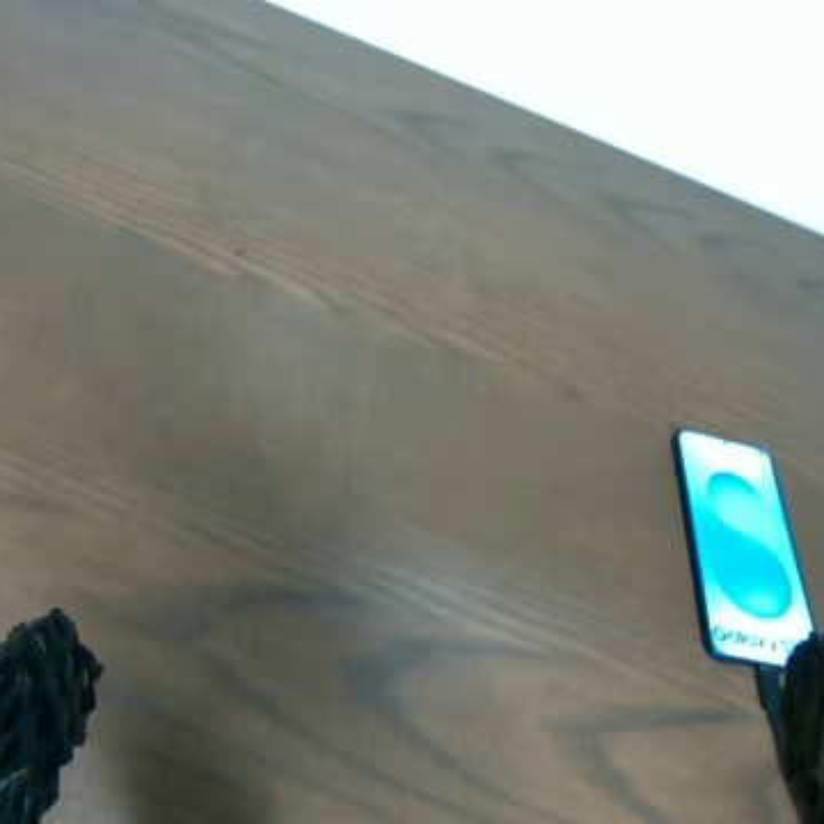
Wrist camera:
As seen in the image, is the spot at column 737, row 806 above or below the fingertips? Below.
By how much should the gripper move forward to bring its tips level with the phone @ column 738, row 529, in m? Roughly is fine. Around 0.32 metres.
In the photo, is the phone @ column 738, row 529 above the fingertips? Yes.
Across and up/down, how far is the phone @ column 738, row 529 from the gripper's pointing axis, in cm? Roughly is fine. 19 centimetres right / 20 centimetres down.
